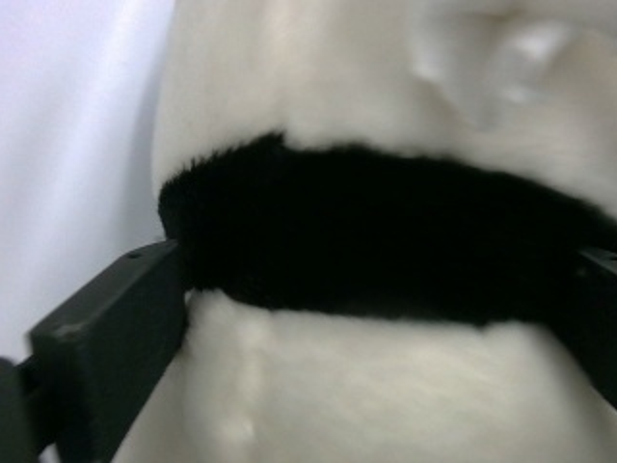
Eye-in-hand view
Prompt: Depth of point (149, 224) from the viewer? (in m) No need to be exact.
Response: about 0.19 metres

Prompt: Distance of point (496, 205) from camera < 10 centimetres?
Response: yes

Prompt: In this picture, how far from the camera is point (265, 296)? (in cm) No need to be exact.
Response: about 9 centimetres

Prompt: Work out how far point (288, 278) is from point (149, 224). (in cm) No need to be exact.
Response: about 12 centimetres

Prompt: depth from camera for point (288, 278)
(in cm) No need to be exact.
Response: about 9 centimetres

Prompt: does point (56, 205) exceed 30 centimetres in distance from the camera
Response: no

